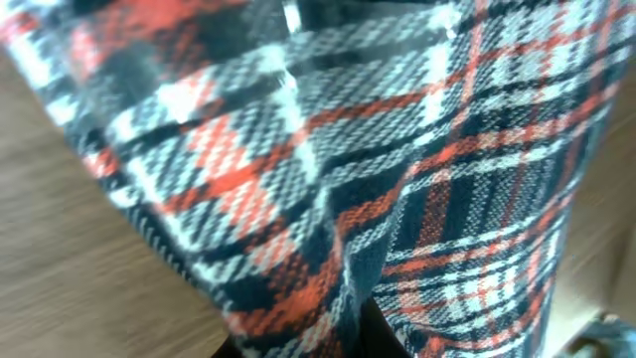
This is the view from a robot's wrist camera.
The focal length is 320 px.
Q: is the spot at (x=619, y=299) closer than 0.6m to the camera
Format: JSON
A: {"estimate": true}
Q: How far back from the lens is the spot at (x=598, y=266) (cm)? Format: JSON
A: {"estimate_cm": 31.9}
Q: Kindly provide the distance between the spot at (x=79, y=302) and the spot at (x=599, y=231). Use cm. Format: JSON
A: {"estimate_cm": 37.3}
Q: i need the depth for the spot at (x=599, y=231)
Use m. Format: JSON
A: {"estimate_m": 0.283}
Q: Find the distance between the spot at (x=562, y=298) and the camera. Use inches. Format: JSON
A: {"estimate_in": 11.9}
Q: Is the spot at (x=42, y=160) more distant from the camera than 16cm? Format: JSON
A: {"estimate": false}
